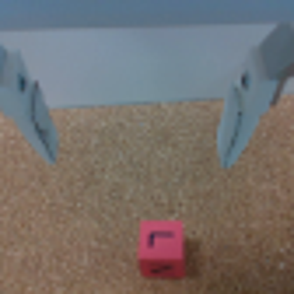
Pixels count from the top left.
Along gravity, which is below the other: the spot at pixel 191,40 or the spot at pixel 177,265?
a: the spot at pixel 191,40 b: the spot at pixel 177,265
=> b
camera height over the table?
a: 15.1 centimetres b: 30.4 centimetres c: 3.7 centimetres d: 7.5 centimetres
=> b
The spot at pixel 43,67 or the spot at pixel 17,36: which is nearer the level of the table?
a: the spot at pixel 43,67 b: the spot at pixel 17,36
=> a
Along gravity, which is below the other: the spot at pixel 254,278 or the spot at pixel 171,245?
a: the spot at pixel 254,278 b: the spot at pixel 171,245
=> a
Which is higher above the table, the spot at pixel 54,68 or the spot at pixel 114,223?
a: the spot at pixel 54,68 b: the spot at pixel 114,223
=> a
